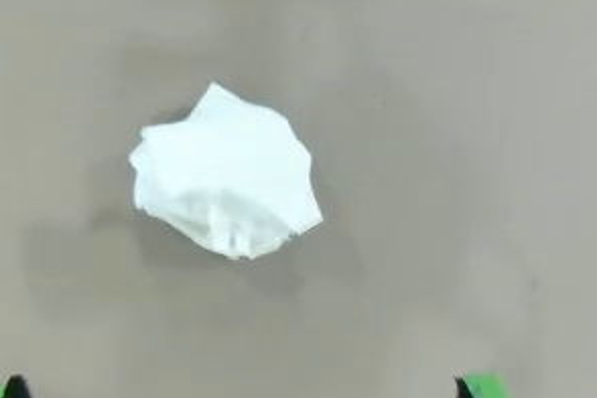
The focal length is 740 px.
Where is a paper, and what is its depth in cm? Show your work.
Pixel: (226, 171)
Edges: (183, 120), (270, 250)
Span in the image = sqrt((270 - 183)^2 + (250 - 120)^2) = 156 px
Physical span ≈ 5.0 cm
Depth = focal length * physical span / span in the image = 740 * 5.0 / 156 = 23.7 cm
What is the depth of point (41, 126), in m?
0.256
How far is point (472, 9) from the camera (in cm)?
25.6
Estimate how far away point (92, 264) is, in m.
0.262
